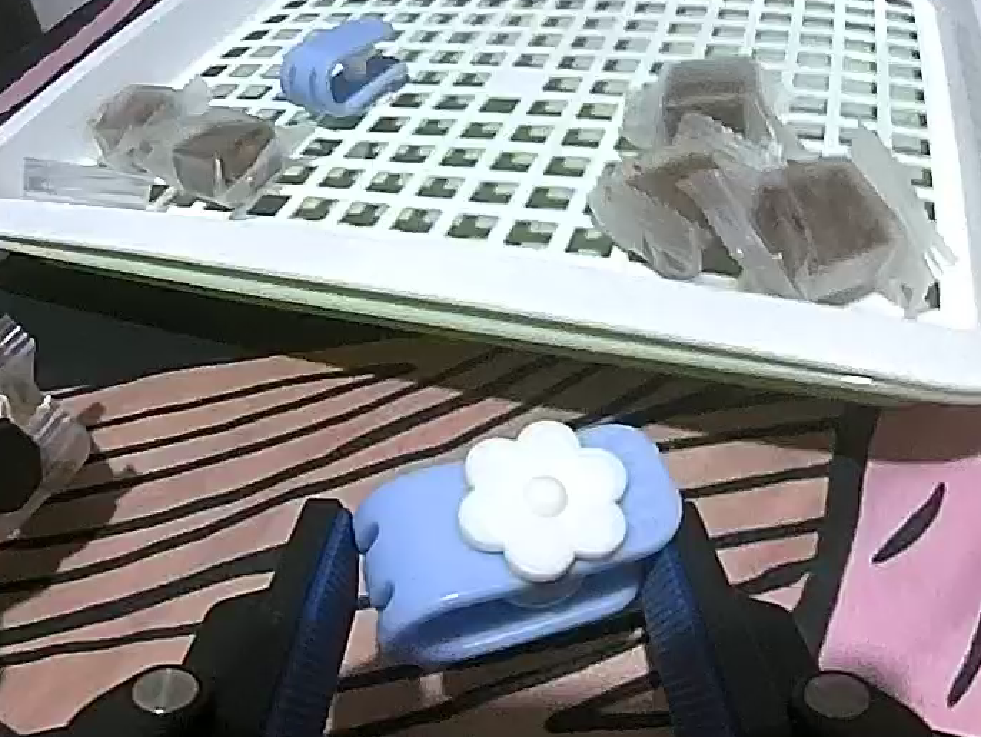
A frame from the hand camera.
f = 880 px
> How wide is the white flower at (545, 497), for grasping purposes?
0.019 meters
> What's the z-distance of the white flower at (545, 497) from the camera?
0.106 meters
